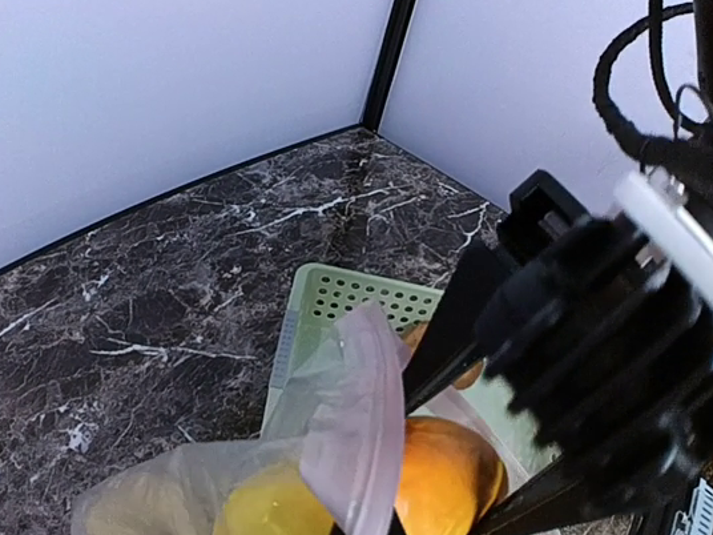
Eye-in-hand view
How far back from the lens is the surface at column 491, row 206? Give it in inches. 30.2
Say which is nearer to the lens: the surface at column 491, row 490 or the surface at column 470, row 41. surface at column 491, row 490
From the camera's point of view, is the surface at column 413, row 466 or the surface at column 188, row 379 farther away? surface at column 188, row 379
